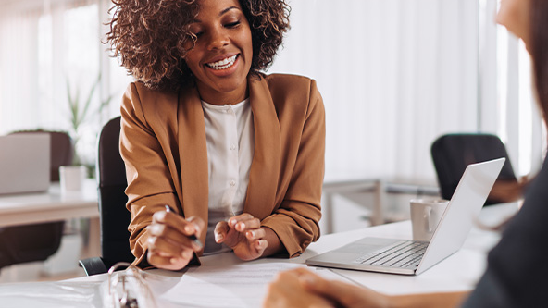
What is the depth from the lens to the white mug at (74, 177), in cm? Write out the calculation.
Edges: (59, 176), (86, 176)
Physical size across the line of sight ≈ 12.2 cm
Size in the image = 86 − 59 = 27 px
Focal length ≈ 580 px
Distance from the camera = focal length × physical size ÷ size in the image = 580 × 12.2 ÷ 27 = 262.1 cm
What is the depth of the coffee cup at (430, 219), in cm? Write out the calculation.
Edges: (428, 198), (428, 241)
Physical size across the line of sight ≈ 10.2 cm
Size in the image = 241 − 198 = 43 px
Distance from the camera = focal length × physical size ÷ size in the image = 580 × 10.2 ÷ 43 = 137.6 cm
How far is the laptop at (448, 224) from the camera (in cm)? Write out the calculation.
Edges: (317, 266), (505, 158)
Physical size across the line of sight ≈ 42.4 cm
Size in the image = √((505 − 317)² + (266 − 158)²) = 217 px
Distance from the camera = focal length × physical size ÷ size in the image = 580 × 42.4 ÷ 217 = 113.3 cm
